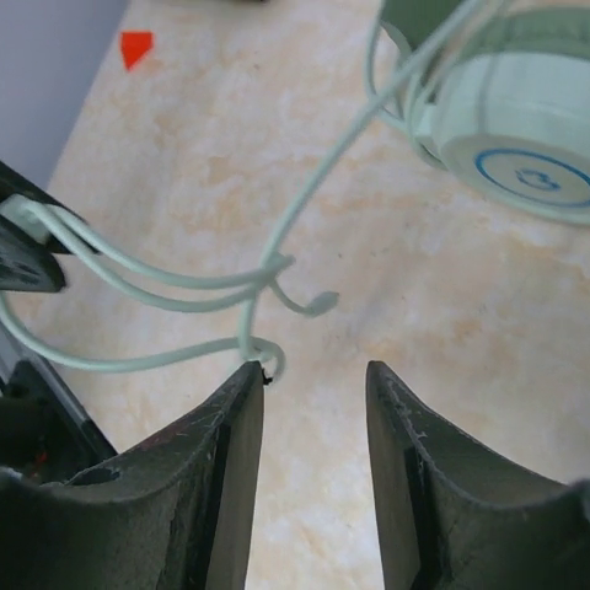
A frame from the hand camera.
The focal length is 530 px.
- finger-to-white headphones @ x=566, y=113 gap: 0.116 m
